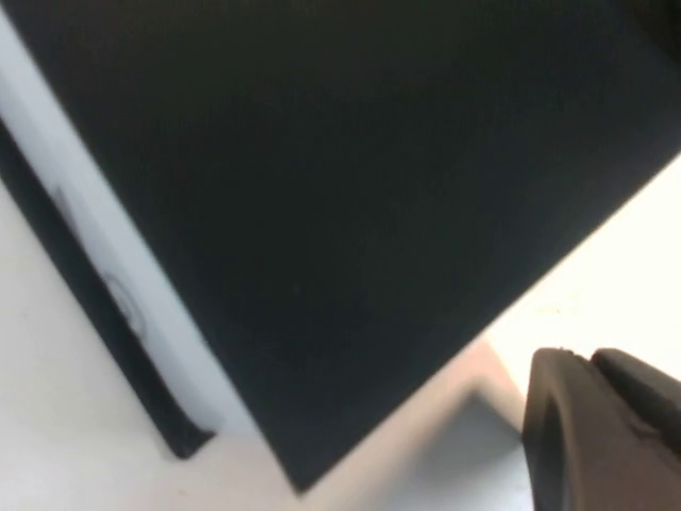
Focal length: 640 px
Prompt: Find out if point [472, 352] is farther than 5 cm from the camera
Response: Yes

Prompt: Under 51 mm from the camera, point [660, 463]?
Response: No

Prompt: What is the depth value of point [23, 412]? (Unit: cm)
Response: 7.6 cm

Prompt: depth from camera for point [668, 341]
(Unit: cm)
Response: 14.9 cm

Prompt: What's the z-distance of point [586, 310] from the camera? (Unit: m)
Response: 0.135 m

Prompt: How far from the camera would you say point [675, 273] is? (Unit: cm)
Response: 15.4 cm

